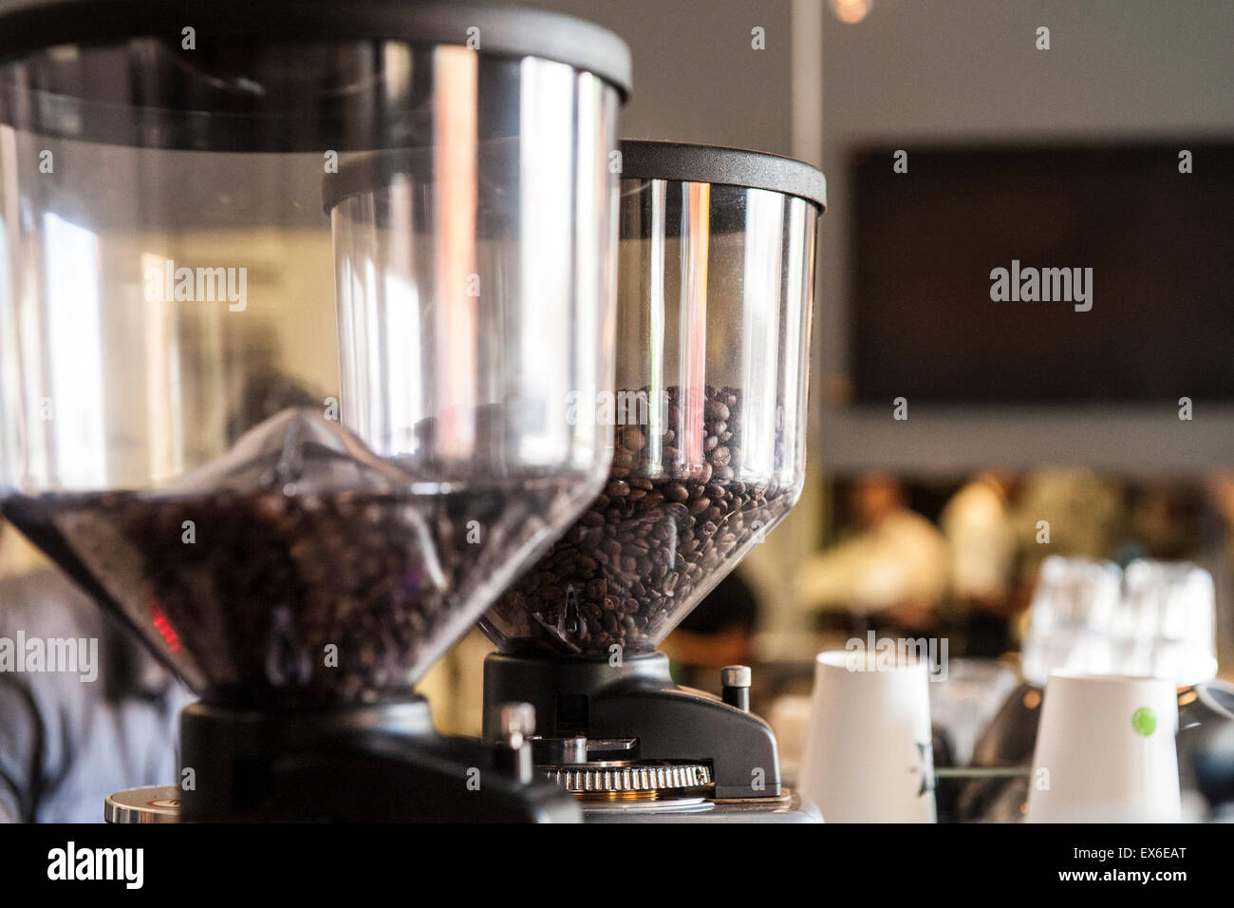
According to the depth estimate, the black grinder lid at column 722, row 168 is 80.1 centimeters from the camera.
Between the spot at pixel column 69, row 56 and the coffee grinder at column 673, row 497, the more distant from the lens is the coffee grinder at column 673, row 497.
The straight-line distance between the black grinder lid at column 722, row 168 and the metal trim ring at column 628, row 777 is 24.6 centimeters.
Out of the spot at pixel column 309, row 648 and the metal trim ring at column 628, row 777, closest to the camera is the spot at pixel column 309, row 648.
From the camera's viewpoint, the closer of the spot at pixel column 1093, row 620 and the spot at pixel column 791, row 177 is the spot at pixel column 791, row 177.
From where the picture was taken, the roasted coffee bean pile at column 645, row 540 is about 80.6 centimeters away.
